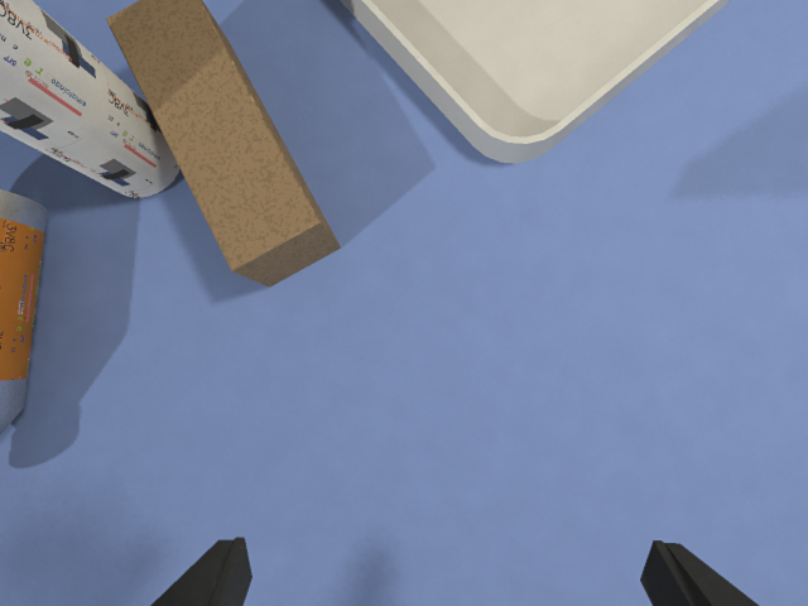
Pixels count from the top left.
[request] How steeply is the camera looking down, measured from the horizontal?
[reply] 82°
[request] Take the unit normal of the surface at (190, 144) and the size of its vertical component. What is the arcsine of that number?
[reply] 90°
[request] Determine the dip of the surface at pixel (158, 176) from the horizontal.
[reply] 90°
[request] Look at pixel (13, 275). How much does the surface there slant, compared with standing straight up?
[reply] 5°
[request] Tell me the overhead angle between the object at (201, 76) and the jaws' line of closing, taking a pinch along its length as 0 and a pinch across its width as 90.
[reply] 61°
